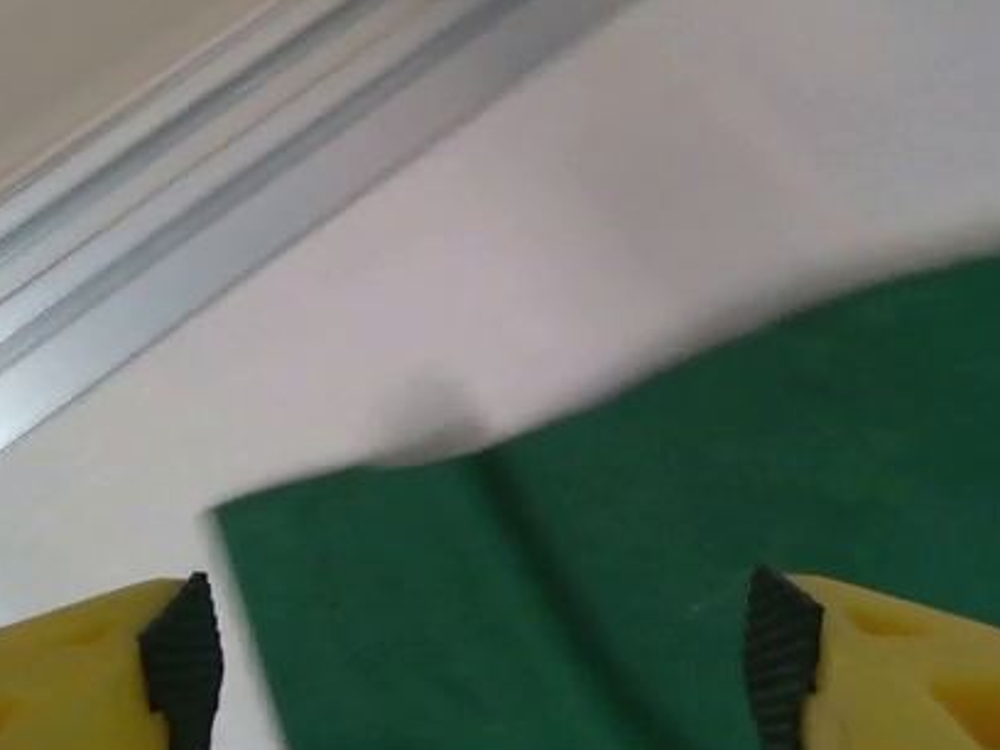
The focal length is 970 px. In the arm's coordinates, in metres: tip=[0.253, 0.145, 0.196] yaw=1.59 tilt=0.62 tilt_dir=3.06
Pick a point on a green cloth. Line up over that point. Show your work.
Green cloth: at (660, 513)
Spot straight below the gripper: (438, 501)
Offset right in the picture ≈ 0.063 m
Offset up in the picture ≈ -0.004 m
Picture right, in the arm's axes = (cos(yaw), sin(yaw)) = (cos(1.59), sin(1.59)) = (-0.019, 1.000)
Picture up, in the arm's axes = (-sin(yaw), cos(yaw)) = (-1.000, -0.019)
Move = offset right · picture right + offset up · picture up = 0.063 · (-0.019, 1.000) + (-0.004) · (-1.000, -0.019) = (0.003, 0.063) m
Goal = tip + move = (0.253, 0.145) + (0.003, 0.063) = (0.256, 0.208) m
Distance to move = √(0.003² + 0.063²) = 0.063 m
Lined up before moving (within 0.02 m)? 0.063 ≥ 0.02, so no
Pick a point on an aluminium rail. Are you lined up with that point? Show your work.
Aluminium rail: at (246, 207)
Spot straight below the gripper: (438, 501)
Offset right in the picture ≈ -0.057 m
Offset up in the picture ≈ 0.089 m
Picture right, in the arm's axes = (cos(yaw), sin(yaw)) = (cos(1.59), sin(1.59)) = (-0.019, 1.000)
Picture up, in the arm's axes = (-sin(yaw), cos(yaw)) = (-1.000, -0.019)
Move = offset right · picture right + offset up · picture up = -0.057 · (-0.019, 1.000) + 0.089 · (-1.000, -0.019) = (-0.088, -0.059) m
Goal = tip + move = (0.253, 0.145) + (-0.088, -0.059) = (0.165, 0.086) m
Distance to move = √((-0.088)² + (-0.059)²) = 0.106 m
Lined up (within 0.02 m)? 0.106 ≥ 0.02, so no
